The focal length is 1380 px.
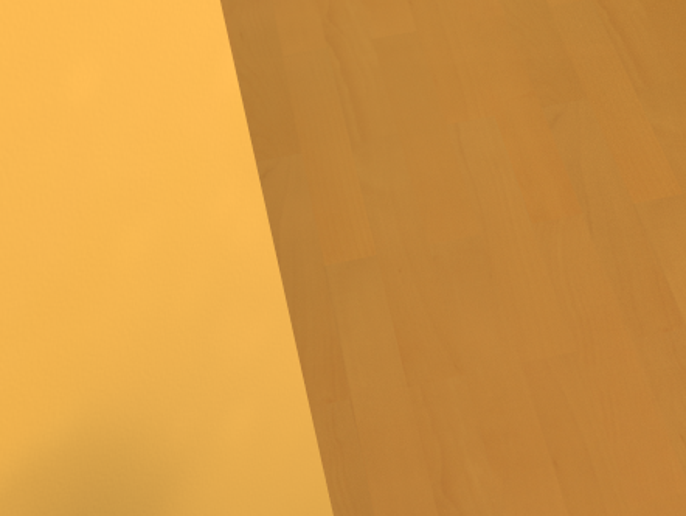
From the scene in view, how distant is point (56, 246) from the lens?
858 millimetres

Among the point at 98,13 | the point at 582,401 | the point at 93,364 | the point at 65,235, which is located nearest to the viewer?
the point at 98,13

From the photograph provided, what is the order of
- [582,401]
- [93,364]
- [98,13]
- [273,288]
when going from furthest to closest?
[582,401], [273,288], [93,364], [98,13]

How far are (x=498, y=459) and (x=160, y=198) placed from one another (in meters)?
0.67

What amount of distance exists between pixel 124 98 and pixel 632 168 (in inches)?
39.7

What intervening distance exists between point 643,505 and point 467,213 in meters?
0.45

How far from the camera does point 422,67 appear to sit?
1897 mm

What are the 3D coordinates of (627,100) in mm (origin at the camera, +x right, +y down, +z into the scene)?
(380, -210, 1810)

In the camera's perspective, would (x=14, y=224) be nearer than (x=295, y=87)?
Yes

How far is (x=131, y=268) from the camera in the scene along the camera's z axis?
0.93 m

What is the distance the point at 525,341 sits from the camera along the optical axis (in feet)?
5.17

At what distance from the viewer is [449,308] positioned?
162cm

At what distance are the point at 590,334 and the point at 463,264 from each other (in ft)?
0.60

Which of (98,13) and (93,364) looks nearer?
(98,13)

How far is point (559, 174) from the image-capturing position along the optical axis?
174 centimetres

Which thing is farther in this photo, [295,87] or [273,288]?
[295,87]

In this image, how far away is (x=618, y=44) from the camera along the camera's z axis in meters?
1.88

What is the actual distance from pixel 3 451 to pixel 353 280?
0.80 metres

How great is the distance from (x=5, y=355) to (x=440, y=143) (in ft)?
3.33

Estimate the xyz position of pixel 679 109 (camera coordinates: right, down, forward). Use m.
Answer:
(0.44, -0.20, 1.79)

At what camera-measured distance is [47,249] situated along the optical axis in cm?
85

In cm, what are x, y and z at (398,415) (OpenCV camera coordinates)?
(6, 17, 153)

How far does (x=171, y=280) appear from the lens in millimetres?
978
